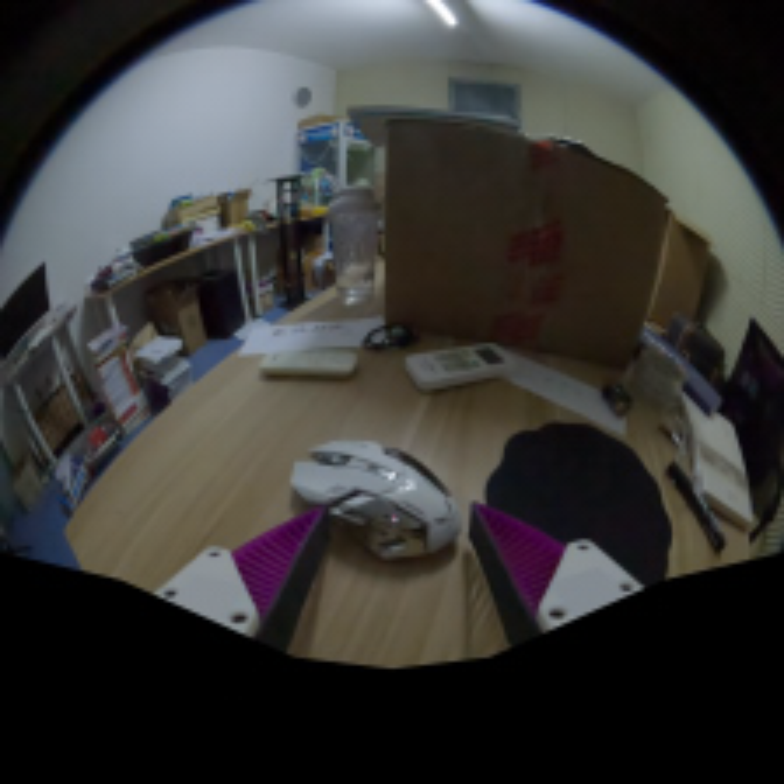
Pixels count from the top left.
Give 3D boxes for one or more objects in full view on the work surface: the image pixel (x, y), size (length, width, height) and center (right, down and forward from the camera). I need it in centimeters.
1. white computer mouse: [400, 509], [11.2, 5.6, 5.0], [-1.1, 7.4, 19.3] cm

